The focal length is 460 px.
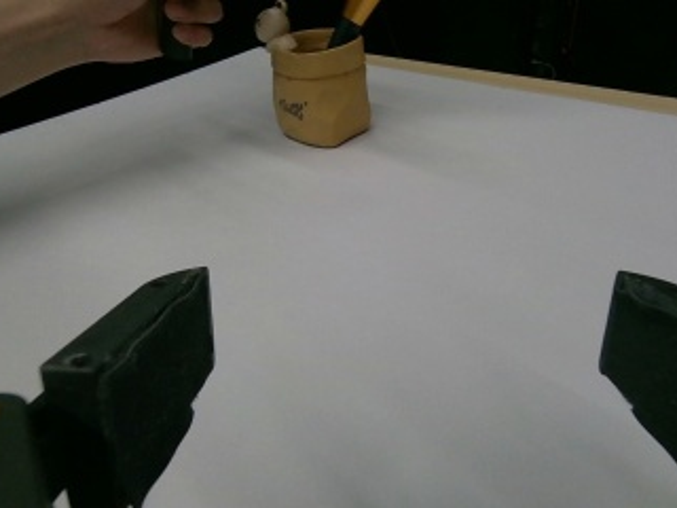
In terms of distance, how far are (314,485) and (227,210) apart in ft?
0.68

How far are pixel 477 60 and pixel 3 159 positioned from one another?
1394 mm

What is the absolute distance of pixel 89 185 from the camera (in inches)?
15.22

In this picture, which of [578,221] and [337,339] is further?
[578,221]

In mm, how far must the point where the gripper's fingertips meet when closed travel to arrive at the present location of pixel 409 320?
114

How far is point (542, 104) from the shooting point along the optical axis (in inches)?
15.21

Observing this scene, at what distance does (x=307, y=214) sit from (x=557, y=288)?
159mm

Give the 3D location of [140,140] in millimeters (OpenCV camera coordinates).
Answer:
(-188, -108, 446)

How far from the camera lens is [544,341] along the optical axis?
20.0 cm

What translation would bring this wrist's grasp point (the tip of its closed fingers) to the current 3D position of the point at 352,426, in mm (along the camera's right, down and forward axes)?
(-9, 61, 72)

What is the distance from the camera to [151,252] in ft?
0.98

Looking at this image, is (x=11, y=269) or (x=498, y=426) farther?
(x=11, y=269)

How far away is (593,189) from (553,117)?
11.1cm

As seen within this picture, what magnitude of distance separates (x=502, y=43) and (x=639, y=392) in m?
1.55

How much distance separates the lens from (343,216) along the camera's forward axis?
29.8 cm

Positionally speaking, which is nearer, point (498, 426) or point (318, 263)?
point (498, 426)

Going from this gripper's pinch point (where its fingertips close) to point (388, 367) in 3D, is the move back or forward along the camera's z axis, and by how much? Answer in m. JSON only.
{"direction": "forward", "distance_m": 0.091}

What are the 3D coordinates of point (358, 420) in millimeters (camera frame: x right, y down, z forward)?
(8, 67, 185)

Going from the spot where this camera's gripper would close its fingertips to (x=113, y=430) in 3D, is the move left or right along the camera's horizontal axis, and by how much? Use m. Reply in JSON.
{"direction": "left", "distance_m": 0.044}

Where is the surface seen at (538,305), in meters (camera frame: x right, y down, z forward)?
(0.096, 0.025, 0.216)

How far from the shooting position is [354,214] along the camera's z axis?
298 millimetres

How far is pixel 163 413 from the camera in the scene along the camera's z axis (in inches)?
2.93

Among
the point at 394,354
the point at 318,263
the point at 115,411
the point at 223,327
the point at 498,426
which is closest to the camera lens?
the point at 115,411

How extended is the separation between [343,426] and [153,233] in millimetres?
201

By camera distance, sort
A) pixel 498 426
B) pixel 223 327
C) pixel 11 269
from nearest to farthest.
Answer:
pixel 498 426, pixel 223 327, pixel 11 269

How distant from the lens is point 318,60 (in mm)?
339

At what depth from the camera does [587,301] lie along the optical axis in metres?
0.21
